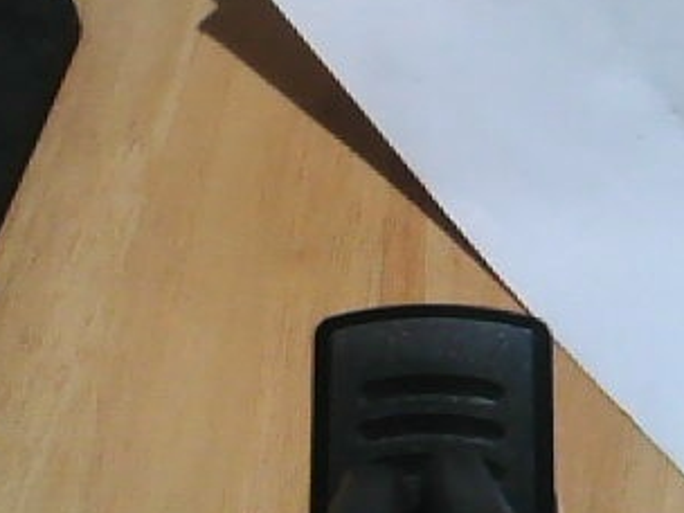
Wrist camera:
Please determine how far apart pixel x=637, y=507 and pixel x=412, y=28 are. Measure in inches. ~4.6 inches
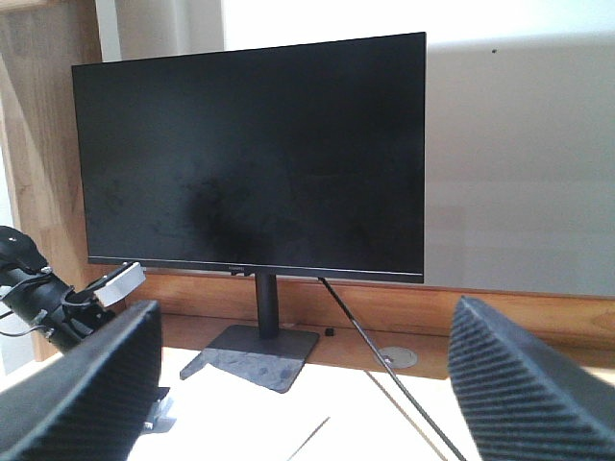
Please determine how far apart pixel x=365, y=378 and pixel x=528, y=367 are. Measure in inches. ~25.8 inches
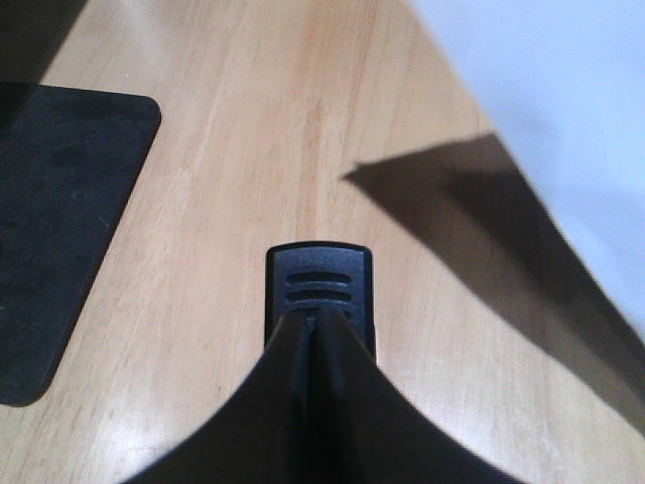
Please determine how far apart pixel x=354, y=391 and pixel x=463, y=274 are. Measure in inches. ~6.7 inches
